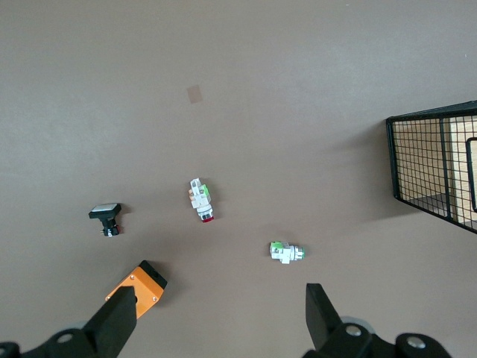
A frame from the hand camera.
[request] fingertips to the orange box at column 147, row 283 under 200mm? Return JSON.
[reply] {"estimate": false}
